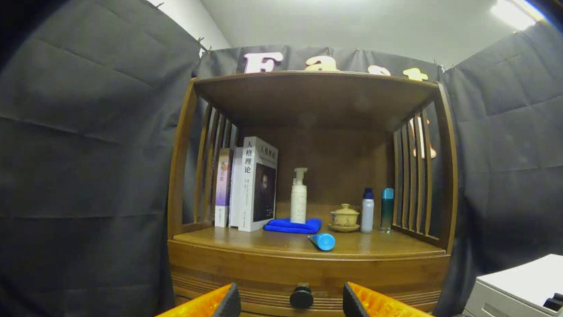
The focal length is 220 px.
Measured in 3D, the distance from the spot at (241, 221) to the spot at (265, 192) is 5.0 inches.
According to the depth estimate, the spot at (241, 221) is 20.8 inches from the camera.
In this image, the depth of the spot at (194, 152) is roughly 43.0 inches.
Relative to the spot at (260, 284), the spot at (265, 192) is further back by 11.8 inches.
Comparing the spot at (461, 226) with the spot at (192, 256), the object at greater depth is the spot at (461, 226).
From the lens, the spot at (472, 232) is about 33.2 inches away.
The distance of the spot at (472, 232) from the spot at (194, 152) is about 64.3 inches.
